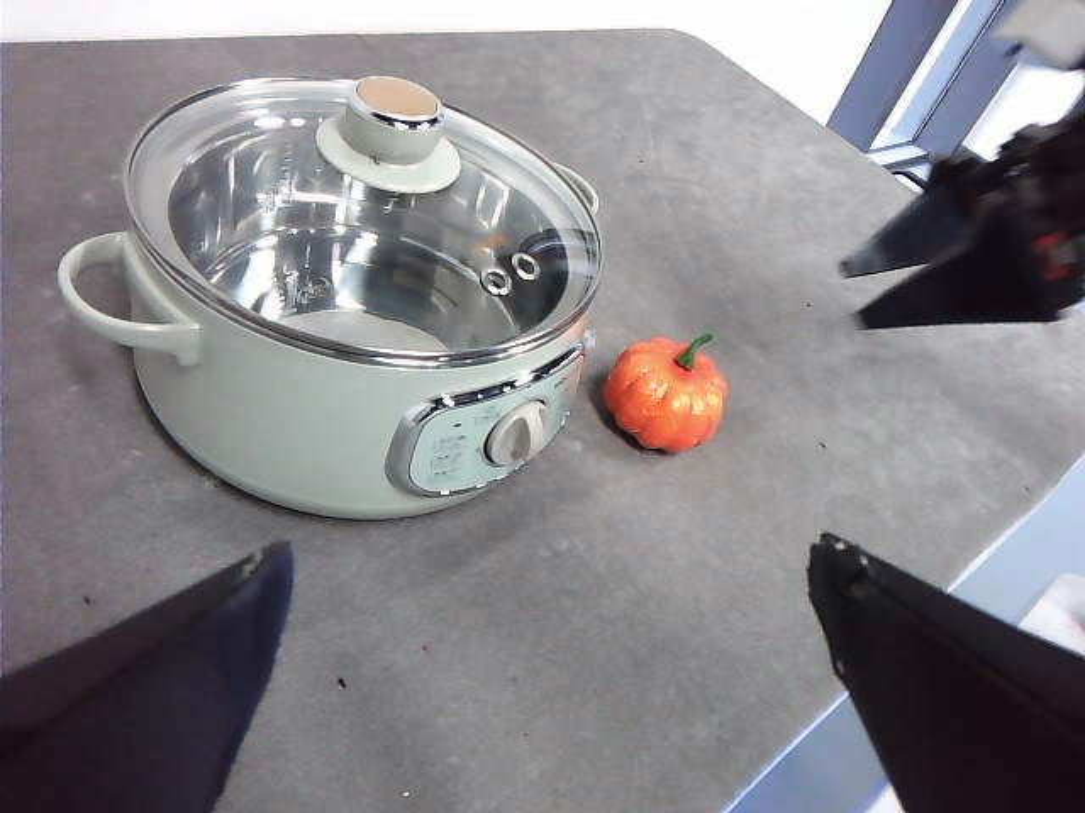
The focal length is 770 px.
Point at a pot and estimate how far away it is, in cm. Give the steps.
Pixel: (304, 422)
Opposite edges: (124, 168), (565, 422)
Size in pixels = sqrt((565 - 124)^2 + (422 - 168)^2) = 509 px
Actual size ≈ 25.2 cm
Distance from the camera = focal length * actual size / size in pixels = 770 * 25.2 / 509 = 38.1 cm
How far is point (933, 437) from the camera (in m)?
0.631
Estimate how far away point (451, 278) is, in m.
0.522
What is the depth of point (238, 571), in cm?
11.6
